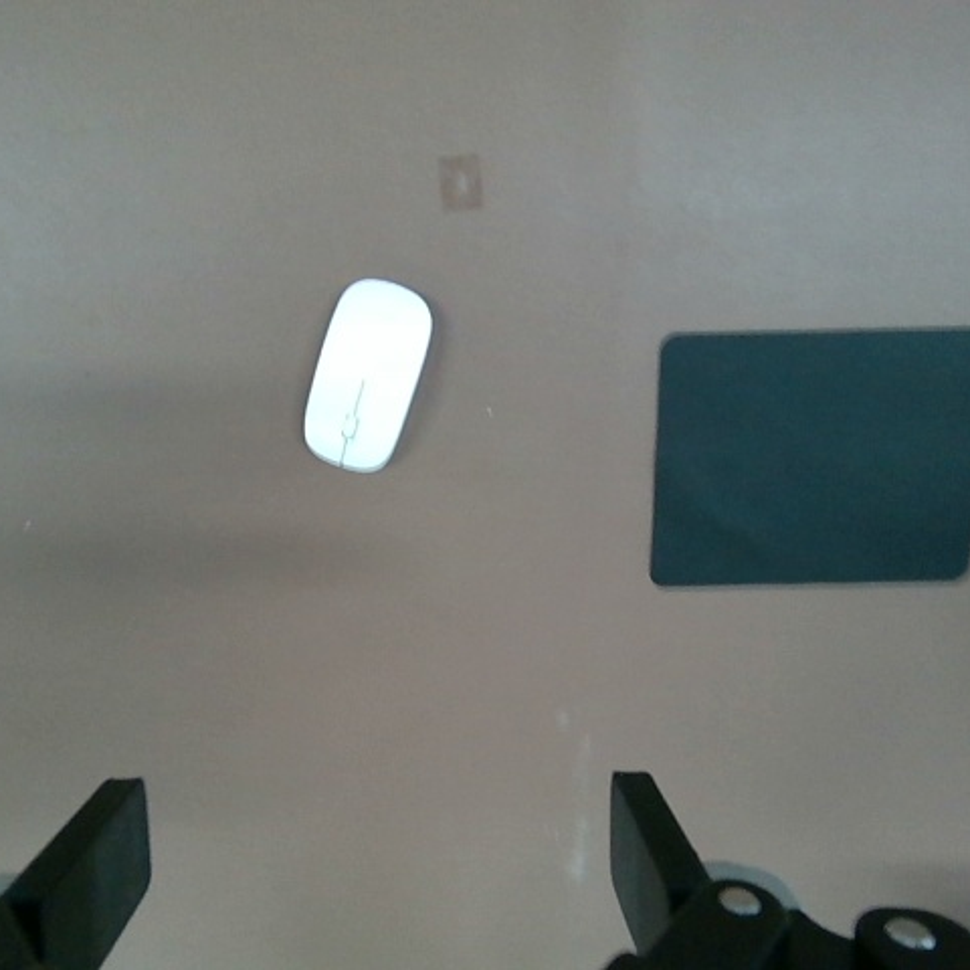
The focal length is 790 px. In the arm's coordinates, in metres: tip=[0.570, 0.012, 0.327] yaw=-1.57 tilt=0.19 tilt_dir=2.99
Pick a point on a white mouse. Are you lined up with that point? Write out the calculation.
White mouse: pixel (378, 332)
Spot straight below the gripper: (430, 447)
Gap right in the picture ≈ -0.029 m
Gap up in the picture ≈ 0.071 m
Picture right, in the arm's axes = (cos(yaw), sin(yaw)) = (cos(-1.57), sin(-1.57)) = (0.001, -1.000)
Picture up, in the arm's axes = (-sin(yaw), cos(yaw)) = (1.000, 0.001)
Move = gap right × picture right + gap up × picture up = -0.029 × (0.001, -1.000) + 0.071 × (1.000, 0.001) = (0.071, 0.029) m
Goal = tip + move = (0.570, 0.012) + (0.071, 0.029) = (0.641, 0.041) m
Length of the move = √(0.071² + 0.029²) = 0.077 m
Lined up (within 0.02 m)? 0.077 ≥ 0.02, so no
